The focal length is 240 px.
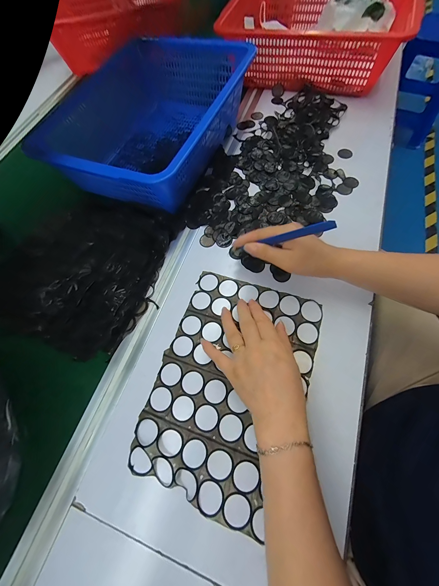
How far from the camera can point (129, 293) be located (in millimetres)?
402

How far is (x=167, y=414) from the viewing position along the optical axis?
32.1 cm

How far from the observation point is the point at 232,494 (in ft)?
0.915

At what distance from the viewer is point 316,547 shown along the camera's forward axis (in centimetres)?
20.2

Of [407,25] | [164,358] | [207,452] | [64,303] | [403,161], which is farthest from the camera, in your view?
[403,161]

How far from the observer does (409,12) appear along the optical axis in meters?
0.484

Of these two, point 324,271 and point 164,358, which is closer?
point 324,271

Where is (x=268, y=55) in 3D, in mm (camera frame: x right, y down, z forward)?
(106, -508, 521)

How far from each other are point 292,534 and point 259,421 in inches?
3.52

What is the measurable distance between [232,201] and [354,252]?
24.2 cm

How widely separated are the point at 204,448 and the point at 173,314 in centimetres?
18.3

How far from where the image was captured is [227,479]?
0.285 metres

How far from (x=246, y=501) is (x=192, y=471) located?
68mm

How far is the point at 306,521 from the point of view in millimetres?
210

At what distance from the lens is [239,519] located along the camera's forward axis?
0.270 m

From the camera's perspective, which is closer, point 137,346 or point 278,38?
point 137,346

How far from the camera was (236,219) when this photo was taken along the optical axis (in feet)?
1.441

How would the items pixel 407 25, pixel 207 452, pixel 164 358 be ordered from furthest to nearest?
pixel 407 25 > pixel 164 358 > pixel 207 452

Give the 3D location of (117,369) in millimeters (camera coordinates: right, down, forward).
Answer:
(-149, 112, 355)

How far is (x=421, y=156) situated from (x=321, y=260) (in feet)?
5.702

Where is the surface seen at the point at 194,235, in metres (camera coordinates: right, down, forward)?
(-0.044, -0.102, 0.436)

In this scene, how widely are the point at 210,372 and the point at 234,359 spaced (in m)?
0.060

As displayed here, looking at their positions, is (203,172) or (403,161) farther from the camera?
(403,161)
